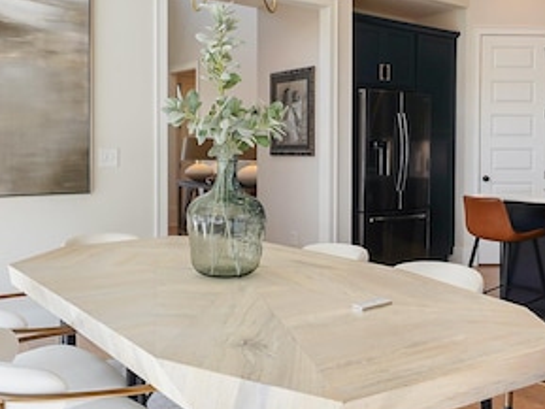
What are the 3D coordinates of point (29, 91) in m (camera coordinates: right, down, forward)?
(-1.41, -0.67, 3.55)

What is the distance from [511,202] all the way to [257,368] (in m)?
3.61

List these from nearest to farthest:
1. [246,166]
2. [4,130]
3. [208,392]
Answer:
1. [208,392]
2. [4,130]
3. [246,166]

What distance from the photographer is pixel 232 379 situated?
42.5 inches

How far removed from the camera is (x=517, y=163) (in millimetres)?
5963

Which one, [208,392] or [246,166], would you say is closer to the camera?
[208,392]

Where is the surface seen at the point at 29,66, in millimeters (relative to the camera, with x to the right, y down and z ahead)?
(-1407, -808, 3538)

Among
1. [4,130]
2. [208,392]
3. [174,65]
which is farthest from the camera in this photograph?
[174,65]

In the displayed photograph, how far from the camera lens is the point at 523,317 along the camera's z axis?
4.86ft

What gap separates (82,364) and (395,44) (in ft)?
14.4

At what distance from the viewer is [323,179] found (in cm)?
498

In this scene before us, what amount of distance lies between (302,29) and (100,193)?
251 cm

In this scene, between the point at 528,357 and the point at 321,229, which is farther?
the point at 321,229

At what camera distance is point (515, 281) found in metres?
4.38

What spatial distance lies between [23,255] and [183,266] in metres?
1.95

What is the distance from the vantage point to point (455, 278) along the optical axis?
2094 mm

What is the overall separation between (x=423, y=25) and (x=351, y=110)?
1.81 meters

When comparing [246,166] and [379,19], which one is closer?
[379,19]

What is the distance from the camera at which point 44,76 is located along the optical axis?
3.59 m

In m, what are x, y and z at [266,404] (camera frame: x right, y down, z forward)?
(-0.01, 0.33, 1.05)

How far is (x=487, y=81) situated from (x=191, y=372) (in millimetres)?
5538

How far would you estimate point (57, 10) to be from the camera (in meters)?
3.59

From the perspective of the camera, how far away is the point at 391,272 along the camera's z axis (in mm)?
2086
